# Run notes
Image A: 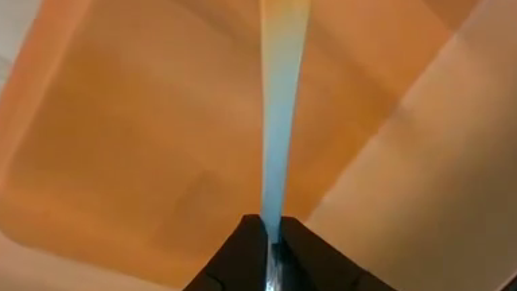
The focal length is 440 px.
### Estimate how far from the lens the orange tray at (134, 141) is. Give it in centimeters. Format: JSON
{"estimate_cm": 14}

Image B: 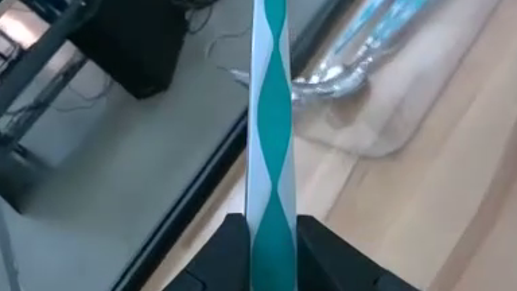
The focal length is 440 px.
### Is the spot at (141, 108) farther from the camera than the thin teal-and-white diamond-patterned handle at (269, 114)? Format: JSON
{"estimate": true}

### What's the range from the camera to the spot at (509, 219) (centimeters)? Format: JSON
{"estimate_cm": 27}

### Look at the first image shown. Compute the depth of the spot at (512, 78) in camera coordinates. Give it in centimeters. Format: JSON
{"estimate_cm": 17}

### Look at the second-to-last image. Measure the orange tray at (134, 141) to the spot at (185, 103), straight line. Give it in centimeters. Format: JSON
{"estimate_cm": 2}

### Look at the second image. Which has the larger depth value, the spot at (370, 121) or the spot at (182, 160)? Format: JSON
{"estimate": "spot at (182, 160)"}

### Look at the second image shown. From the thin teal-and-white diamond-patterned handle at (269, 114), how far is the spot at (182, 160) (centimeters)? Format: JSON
{"estimate_cm": 195}

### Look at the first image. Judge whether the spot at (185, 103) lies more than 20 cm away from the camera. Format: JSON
{"estimate": false}

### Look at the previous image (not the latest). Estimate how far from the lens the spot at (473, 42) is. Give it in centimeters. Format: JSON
{"estimate_cm": 16}

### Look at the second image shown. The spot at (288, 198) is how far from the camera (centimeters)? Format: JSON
{"estimate_cm": 10}

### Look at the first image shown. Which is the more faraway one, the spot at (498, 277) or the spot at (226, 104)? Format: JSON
{"estimate": "spot at (498, 277)"}

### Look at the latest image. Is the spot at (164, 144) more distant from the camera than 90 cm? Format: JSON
{"estimate": true}

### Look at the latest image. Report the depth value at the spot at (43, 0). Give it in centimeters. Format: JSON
{"estimate_cm": 261}

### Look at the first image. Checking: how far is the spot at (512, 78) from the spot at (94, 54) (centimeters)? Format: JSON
{"estimate_cm": 15}

